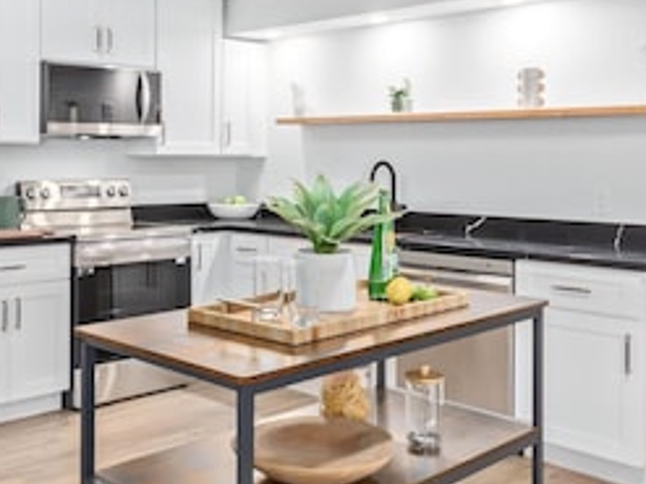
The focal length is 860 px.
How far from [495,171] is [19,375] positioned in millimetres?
2756

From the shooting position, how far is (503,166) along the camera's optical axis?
4859 millimetres

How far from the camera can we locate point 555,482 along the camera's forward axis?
12.8 ft

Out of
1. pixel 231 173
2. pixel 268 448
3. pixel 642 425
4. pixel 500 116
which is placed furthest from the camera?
pixel 231 173

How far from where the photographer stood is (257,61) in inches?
229

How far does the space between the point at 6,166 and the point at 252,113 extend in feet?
5.86

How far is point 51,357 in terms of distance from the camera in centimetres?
443

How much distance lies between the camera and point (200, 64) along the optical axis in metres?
5.38

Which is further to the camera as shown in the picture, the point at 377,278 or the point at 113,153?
the point at 113,153

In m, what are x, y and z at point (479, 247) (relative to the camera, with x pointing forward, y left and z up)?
(4.22, -0.73, -0.01)

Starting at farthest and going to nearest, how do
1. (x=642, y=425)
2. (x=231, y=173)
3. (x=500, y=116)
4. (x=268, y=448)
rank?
(x=231, y=173)
(x=500, y=116)
(x=642, y=425)
(x=268, y=448)

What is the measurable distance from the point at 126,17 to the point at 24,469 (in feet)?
8.31

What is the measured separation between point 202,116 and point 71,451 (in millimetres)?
2317

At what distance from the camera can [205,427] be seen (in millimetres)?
4350

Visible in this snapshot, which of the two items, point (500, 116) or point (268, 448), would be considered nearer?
point (268, 448)

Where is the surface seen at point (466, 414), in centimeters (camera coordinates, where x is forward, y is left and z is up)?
(294, -45, -55)

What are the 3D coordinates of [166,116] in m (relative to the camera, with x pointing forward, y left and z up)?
(5.22, 0.98, 0.78)

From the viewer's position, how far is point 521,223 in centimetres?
479

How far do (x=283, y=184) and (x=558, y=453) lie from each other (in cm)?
260

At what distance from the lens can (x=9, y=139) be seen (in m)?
4.38

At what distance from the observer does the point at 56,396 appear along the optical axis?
4.57 metres

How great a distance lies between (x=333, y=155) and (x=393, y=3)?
1242 millimetres

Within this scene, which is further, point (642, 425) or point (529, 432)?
point (642, 425)
